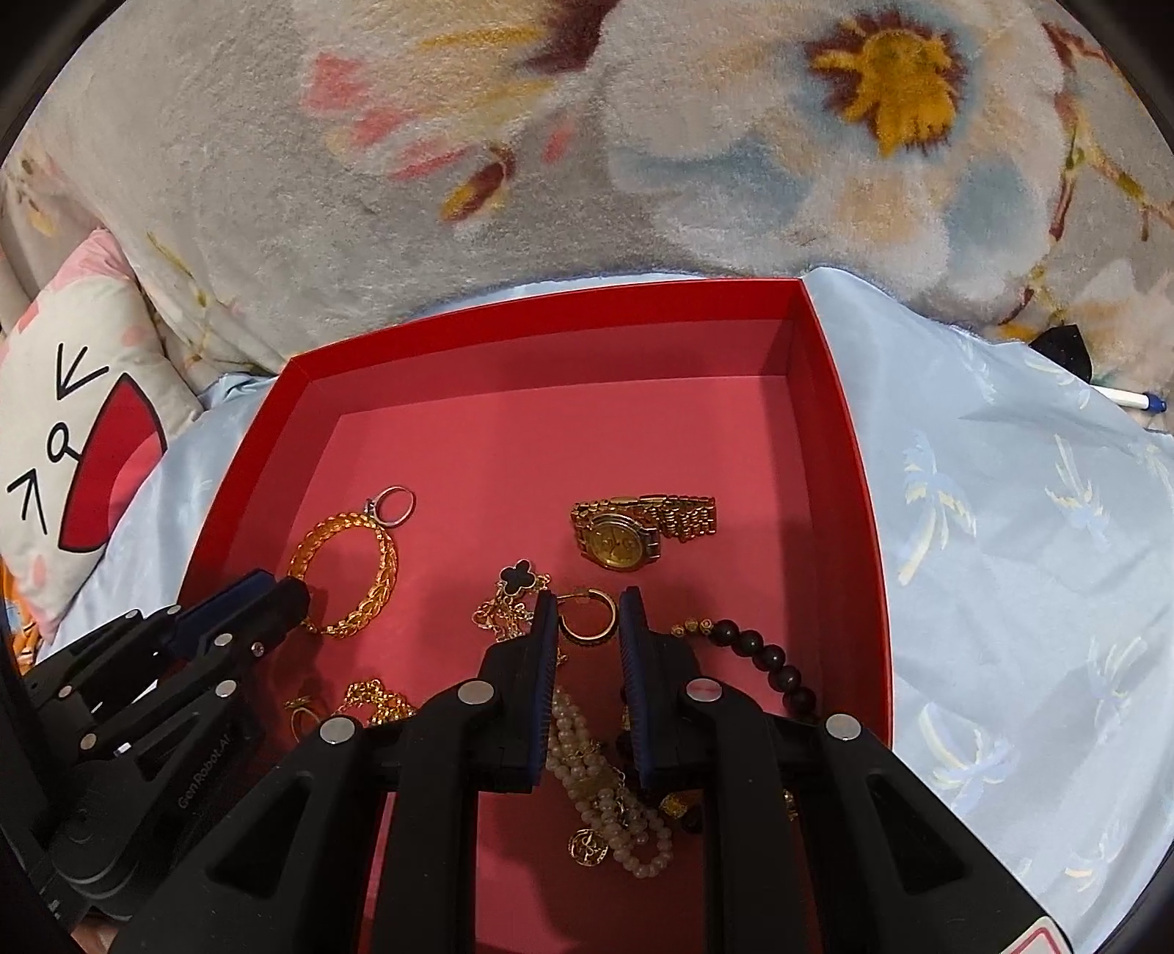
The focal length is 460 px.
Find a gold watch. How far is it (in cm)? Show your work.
Location: (617, 534)
Edge pixels: (576, 537), (715, 529)
Size in pixels = sqrt((715 - 576)^2 + (537 - 529)^2) = 139 px
Real size: about 4.6 cm
Distance = focal length * real size / size in pixels = 460 * 4.6 / 139 = 15.2 cm
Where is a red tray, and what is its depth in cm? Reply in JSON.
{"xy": [511, 412], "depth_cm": 19.6}
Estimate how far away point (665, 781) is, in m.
0.07
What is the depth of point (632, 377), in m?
0.19
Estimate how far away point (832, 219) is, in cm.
15.9
